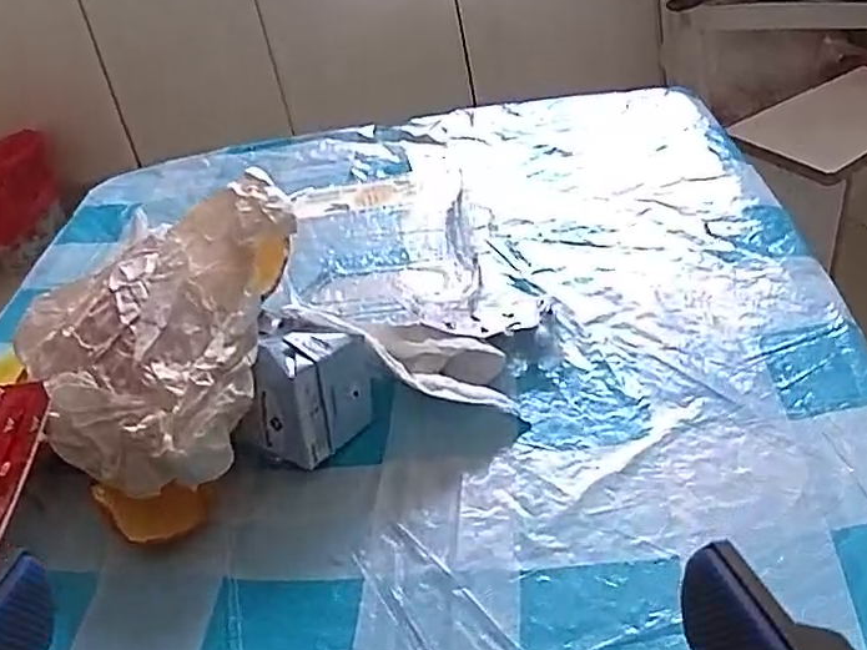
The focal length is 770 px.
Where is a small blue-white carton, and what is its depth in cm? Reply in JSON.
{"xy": [312, 399], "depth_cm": 30.0}
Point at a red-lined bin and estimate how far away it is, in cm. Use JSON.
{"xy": [5, 200], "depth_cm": 143.8}
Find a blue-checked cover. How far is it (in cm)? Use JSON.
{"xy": [492, 568], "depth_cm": 25.5}
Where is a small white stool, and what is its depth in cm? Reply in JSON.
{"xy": [852, 142], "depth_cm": 75.3}
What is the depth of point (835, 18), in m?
0.933
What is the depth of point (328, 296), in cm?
41.9
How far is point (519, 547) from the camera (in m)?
0.260
